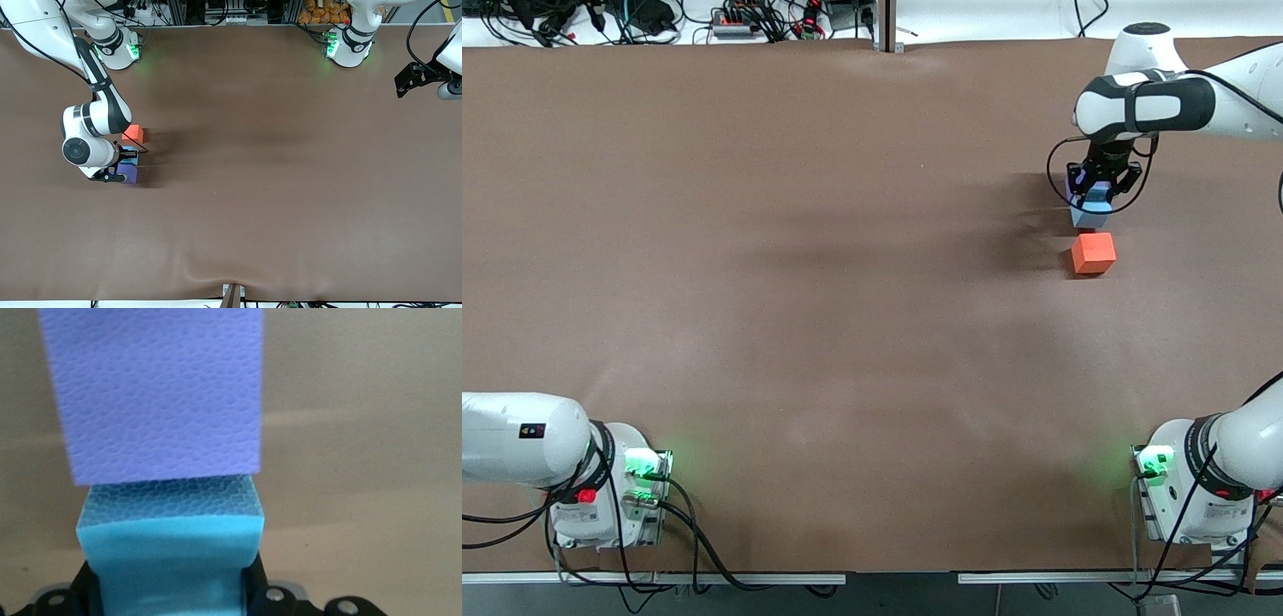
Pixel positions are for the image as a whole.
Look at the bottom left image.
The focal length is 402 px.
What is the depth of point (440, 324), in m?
0.176
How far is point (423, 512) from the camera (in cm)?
22.3
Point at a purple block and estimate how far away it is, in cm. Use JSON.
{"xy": [153, 372], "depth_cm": 11.7}
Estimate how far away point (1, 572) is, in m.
0.226
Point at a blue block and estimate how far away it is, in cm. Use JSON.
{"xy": [168, 568], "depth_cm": 13.0}
